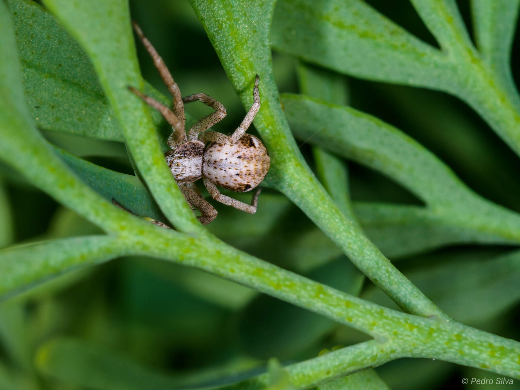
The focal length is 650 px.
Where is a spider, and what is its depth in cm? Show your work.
Location: (215, 157)
Edges: (132, 22), (251, 212)
Span in pixels = sqrt((251 - 132)^2 + (212 - 22)^2) = 224 px
Physical span: about 1.3 cm
Distance = focal length * physical span / span in pixels = 650 * 1.3 / 224 = 3.8 cm
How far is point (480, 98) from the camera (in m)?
0.030
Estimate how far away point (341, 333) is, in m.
0.033
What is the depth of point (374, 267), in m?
0.025
